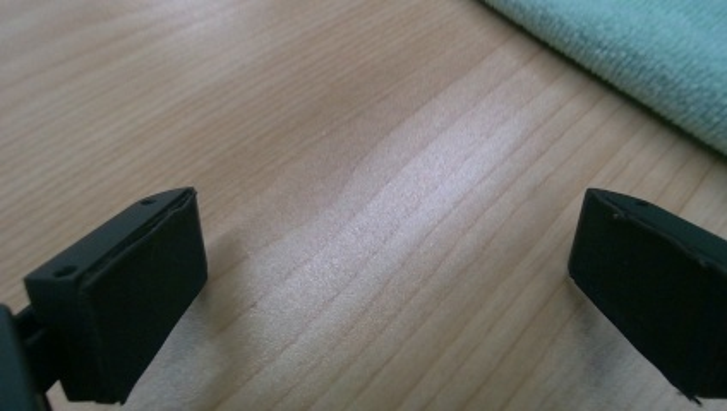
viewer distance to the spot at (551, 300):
3.7in
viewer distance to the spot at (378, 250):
3.9in
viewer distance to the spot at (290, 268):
3.9in
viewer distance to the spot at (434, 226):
4.1in
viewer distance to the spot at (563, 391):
3.4in
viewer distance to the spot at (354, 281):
3.8in
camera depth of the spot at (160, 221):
2.7in
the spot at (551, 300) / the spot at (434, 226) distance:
1.4in
